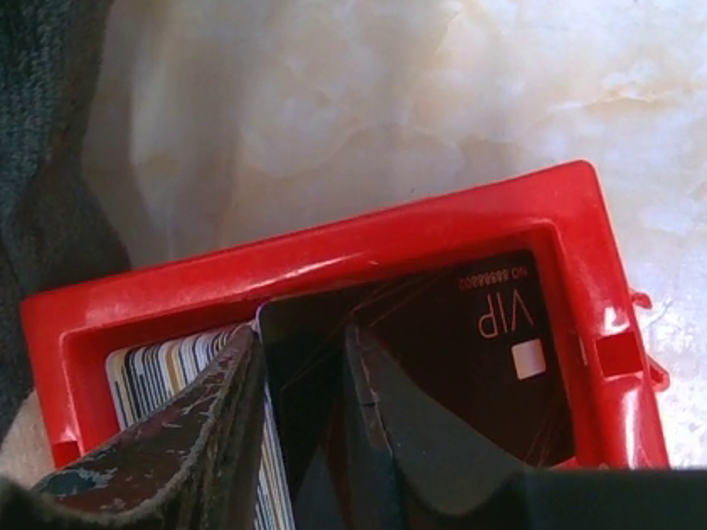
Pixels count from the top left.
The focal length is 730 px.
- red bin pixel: (318,251)
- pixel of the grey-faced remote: grey-faced remote not visible
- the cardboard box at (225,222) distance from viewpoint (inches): can't see any cardboard box
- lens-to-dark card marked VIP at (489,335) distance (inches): 5.9
